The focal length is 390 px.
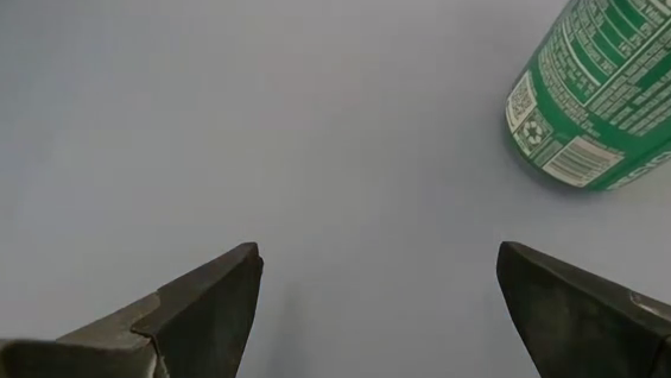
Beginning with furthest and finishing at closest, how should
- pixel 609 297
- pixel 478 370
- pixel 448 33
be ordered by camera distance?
pixel 448 33 > pixel 478 370 > pixel 609 297

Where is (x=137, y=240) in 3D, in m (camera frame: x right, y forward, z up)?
(-0.069, 0.135, -0.018)

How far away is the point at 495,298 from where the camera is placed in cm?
13.3

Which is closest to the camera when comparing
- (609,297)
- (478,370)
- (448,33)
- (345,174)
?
(609,297)

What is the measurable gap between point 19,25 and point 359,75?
0.491 feet

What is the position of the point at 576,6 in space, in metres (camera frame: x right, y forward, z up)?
(0.073, 0.114, 0.055)

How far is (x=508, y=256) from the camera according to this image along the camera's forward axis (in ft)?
0.327

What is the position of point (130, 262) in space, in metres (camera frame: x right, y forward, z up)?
(-0.070, 0.132, -0.025)

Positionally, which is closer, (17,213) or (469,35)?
(17,213)

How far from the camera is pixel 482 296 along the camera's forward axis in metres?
0.133

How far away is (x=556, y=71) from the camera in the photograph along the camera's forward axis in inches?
4.86

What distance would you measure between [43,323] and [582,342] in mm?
151

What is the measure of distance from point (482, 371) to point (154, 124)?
151 millimetres

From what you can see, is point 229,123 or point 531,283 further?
point 229,123

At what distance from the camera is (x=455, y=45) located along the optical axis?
7.06 inches

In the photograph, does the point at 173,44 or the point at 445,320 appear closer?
the point at 445,320

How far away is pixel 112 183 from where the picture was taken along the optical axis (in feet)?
0.470

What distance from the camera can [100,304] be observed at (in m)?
0.126

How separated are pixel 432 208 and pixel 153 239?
10.2cm

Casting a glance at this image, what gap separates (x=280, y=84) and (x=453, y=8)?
3.76 inches

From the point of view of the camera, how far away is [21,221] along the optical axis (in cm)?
13.6

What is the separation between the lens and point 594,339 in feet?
0.228

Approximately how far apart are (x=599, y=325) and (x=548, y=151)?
0.085 meters
